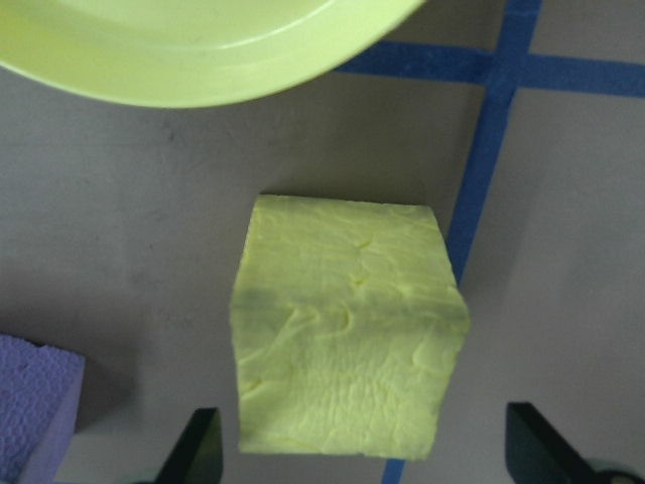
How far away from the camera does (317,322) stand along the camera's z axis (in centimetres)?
11.8

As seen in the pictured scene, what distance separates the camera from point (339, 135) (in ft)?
0.500

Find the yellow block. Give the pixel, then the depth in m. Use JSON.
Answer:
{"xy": [348, 344], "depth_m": 0.122}

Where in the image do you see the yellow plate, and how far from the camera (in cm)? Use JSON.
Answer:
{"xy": [203, 41], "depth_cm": 12.9}

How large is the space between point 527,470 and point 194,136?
0.465 ft

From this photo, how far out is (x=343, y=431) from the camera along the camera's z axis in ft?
0.457

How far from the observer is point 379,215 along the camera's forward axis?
0.520 ft

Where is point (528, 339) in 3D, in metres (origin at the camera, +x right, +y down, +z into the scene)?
(0.088, 0.042, 0.202)

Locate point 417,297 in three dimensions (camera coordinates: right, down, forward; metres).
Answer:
(0.024, 0.015, 0.124)

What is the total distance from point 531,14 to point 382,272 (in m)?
0.086

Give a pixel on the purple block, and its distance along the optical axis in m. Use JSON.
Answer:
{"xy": [35, 404], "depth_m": 0.180}

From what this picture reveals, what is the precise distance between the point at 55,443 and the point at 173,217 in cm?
11.3

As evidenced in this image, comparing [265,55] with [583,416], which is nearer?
[265,55]

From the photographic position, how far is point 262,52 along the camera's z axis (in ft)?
0.416

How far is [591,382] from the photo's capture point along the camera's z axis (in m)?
0.217

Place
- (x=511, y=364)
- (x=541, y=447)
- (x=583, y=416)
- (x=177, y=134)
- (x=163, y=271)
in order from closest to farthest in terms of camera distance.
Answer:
(x=541, y=447)
(x=177, y=134)
(x=163, y=271)
(x=511, y=364)
(x=583, y=416)

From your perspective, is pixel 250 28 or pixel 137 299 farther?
pixel 137 299

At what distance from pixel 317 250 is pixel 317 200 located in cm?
3.0

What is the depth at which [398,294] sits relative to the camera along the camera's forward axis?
124mm

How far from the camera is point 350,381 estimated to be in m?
0.129
